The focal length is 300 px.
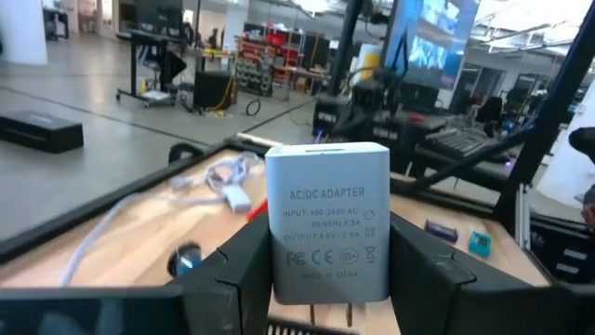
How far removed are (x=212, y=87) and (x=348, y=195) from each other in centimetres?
471.5

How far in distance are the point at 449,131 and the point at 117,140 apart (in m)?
2.956

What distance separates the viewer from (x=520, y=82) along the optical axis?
13.495 feet

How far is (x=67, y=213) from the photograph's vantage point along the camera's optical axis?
0.415m

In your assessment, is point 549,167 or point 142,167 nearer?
point 142,167

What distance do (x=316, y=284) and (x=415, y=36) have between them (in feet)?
3.998

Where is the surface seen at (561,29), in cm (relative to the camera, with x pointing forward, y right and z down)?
(382.0, 334.0, -180.5)

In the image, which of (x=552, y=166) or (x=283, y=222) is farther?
(x=552, y=166)

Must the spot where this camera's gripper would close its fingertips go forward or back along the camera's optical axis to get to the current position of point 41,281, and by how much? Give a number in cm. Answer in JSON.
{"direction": "forward", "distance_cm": 21.5}

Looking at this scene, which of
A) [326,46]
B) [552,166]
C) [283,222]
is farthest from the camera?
[326,46]

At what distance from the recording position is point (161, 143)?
3.091 meters

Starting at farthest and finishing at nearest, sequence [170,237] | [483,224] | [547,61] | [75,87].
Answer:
1. [75,87]
2. [547,61]
3. [483,224]
4. [170,237]

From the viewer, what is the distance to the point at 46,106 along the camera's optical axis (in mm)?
3403

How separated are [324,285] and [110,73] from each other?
640.1 centimetres

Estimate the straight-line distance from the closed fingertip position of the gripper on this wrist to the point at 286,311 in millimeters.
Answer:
285

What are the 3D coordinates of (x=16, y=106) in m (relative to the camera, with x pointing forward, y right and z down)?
(3.213, -3.062, -0.687)

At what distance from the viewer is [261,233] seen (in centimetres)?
8.4

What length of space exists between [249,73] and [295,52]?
0.897 meters

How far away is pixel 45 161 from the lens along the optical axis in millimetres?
2303

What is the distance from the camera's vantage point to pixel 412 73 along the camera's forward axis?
118.3 centimetres

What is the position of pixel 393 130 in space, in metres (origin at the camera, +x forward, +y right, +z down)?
(0.554, 0.172, -0.073)

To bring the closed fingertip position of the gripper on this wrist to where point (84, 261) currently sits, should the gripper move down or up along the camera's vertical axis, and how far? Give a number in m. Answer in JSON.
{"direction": "down", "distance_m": 0.092}

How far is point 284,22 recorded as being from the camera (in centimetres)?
507.8

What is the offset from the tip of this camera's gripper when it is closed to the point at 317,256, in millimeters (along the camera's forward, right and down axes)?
(-24, -5, 5)

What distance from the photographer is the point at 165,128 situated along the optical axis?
353.1 cm

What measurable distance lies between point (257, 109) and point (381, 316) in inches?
199.87

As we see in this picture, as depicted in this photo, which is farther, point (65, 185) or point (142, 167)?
point (142, 167)
